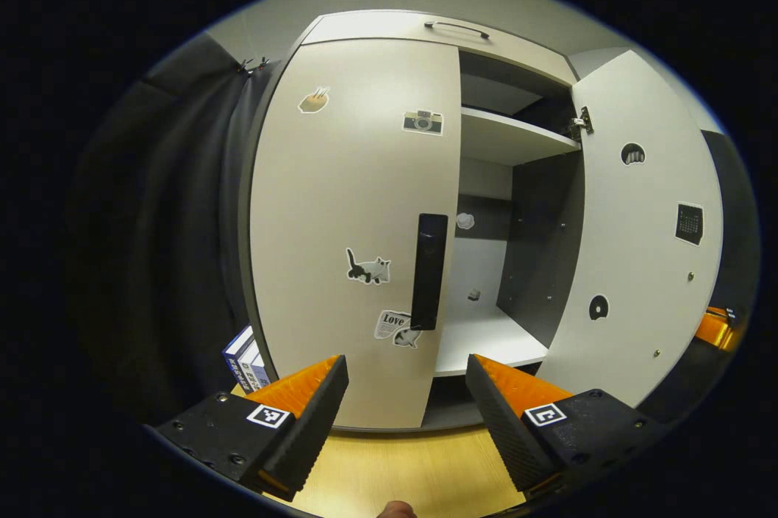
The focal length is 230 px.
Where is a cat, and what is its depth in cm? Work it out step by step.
Position in the image: (372, 270)
Opposite edges: (349, 264), (389, 275)
Size in pixels = √((389 - 349)² + (275 - 264)²) = 41 px
Real size ≈ 4.7 cm
Depth = focal length × real size / size in pixels = 230 × 4.7 / 41 = 26.4 cm
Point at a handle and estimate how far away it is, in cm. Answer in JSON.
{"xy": [434, 222], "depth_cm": 22.6}
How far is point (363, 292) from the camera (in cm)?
26.9
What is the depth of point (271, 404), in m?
0.072
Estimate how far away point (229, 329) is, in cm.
60.9
